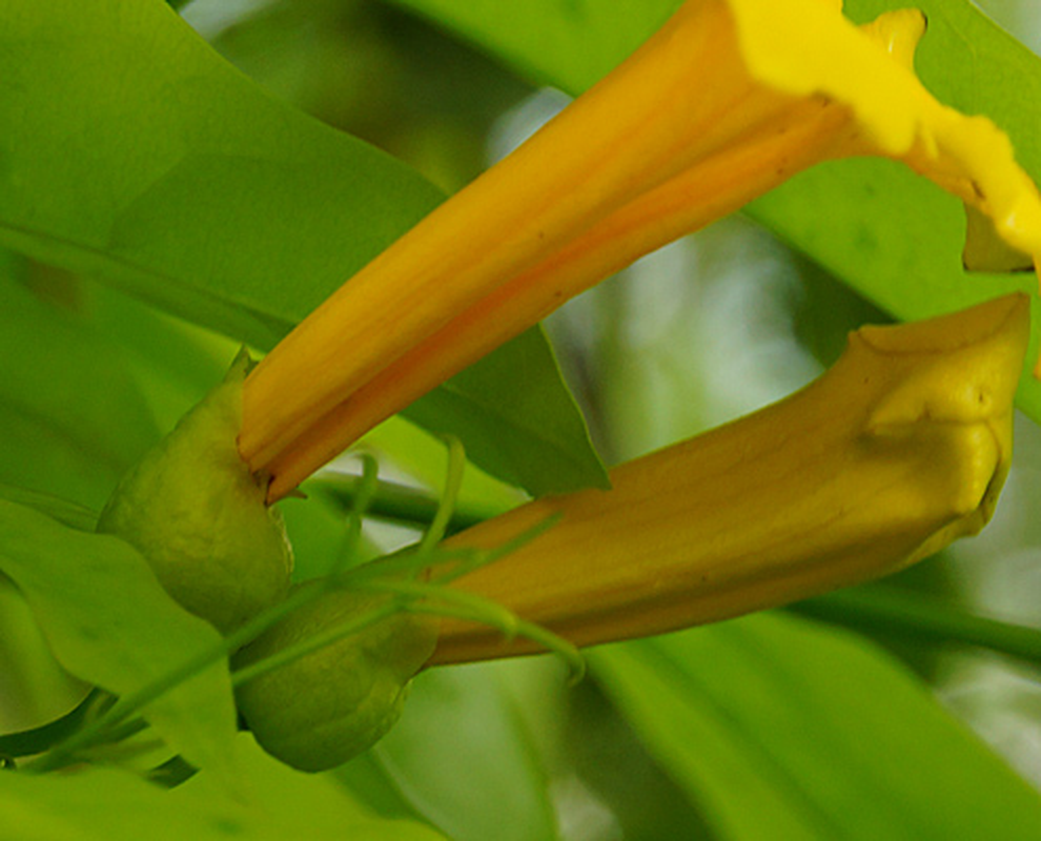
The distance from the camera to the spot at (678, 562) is 0.150 metres.
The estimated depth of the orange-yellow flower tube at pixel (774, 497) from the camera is 0.147 metres.
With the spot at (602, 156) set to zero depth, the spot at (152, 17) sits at 0.025 metres.
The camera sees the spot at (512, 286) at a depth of 0.141 metres.
